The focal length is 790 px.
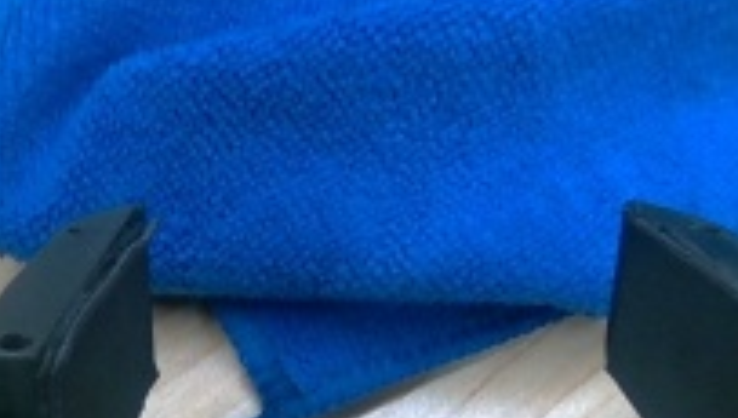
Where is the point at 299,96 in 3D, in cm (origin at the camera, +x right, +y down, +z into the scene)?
(-1.1, -1.8, 12.6)

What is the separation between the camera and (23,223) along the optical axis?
11.1cm

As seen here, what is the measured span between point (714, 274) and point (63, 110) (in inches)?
4.10

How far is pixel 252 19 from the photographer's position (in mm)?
156

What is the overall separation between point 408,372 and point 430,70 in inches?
2.00

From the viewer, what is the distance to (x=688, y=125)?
5.69 inches

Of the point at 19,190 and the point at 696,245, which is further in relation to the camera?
the point at 19,190

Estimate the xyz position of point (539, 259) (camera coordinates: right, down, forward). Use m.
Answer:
(0.025, 0.008, 0.122)

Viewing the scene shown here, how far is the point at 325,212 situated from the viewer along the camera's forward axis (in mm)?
129

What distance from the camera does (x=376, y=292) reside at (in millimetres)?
131

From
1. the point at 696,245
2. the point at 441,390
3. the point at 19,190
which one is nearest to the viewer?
the point at 696,245

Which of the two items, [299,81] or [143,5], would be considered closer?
[299,81]

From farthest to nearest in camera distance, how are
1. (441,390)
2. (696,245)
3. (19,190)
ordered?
(441,390)
(19,190)
(696,245)

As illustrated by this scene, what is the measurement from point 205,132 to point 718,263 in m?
0.074

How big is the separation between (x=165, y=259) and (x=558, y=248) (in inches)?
2.34

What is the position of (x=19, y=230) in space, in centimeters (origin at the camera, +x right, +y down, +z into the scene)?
(-5.1, 0.3, 11.1)

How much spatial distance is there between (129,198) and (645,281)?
0.073m

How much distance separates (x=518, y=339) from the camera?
0.145 meters

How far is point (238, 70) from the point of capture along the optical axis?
121 millimetres

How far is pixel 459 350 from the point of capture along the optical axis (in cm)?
13.9

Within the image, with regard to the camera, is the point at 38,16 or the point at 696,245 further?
the point at 38,16

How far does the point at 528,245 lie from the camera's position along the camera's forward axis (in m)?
0.124
